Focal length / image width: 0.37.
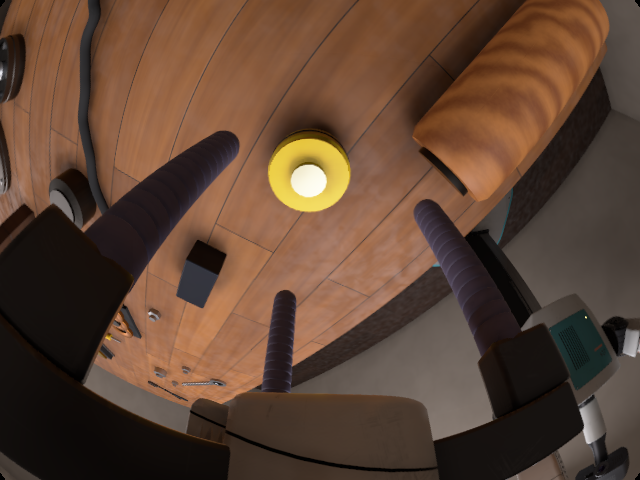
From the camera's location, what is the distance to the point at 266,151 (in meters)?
0.268

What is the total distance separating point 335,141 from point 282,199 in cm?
8.6

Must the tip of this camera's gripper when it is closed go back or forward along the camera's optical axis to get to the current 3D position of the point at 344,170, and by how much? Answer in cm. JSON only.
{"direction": "forward", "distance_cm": 9.9}

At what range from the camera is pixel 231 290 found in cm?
42.1

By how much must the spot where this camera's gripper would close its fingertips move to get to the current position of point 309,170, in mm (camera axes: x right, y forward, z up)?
(-7, 88, 59)

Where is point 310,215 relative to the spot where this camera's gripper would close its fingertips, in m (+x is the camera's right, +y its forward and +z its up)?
(-0.009, 0.184, 0.023)

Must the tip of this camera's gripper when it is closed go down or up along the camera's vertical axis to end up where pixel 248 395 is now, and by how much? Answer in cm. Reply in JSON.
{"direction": "down", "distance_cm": 3.9}

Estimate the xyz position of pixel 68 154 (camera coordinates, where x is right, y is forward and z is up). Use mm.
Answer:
(-442, 230, 150)

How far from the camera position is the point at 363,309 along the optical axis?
1.503 ft

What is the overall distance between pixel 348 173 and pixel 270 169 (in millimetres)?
81

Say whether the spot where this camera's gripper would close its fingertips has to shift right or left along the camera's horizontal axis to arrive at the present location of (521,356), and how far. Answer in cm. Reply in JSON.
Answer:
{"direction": "right", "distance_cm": 6.4}

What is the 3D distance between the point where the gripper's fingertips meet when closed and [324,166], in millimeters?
116

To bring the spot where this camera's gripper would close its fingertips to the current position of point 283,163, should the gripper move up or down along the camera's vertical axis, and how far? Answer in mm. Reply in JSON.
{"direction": "up", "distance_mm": 68}

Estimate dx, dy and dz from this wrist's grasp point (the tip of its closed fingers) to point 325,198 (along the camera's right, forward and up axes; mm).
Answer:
(10, 119, 35)

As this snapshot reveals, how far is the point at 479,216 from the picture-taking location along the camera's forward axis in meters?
0.325

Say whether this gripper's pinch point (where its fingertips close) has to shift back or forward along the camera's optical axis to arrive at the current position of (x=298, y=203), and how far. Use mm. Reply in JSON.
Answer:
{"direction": "forward", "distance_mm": 122}

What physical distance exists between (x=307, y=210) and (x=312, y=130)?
89mm

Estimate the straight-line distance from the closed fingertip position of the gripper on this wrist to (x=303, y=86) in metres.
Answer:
0.178

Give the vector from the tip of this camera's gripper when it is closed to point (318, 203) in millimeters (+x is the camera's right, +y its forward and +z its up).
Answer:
(2, 122, 30)

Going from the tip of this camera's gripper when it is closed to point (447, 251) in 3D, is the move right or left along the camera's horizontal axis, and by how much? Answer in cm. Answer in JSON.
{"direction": "right", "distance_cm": 5.9}
